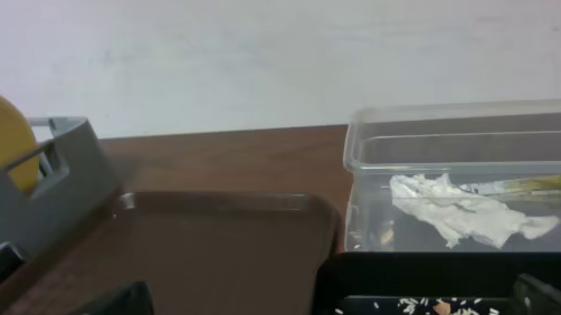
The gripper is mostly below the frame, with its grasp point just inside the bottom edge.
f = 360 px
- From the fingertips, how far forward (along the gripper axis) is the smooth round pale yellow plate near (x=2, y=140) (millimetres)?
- 254 mm
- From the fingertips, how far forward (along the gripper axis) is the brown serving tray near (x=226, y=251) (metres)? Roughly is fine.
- 0.23 m
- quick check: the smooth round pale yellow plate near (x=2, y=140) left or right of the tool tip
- left
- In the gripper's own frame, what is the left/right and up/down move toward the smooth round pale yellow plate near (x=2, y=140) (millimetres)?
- left by 309 mm and down by 40 mm
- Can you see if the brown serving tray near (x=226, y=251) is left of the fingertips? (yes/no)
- yes
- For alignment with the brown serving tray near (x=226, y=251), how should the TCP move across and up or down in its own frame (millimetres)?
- left by 99 mm and down by 148 mm
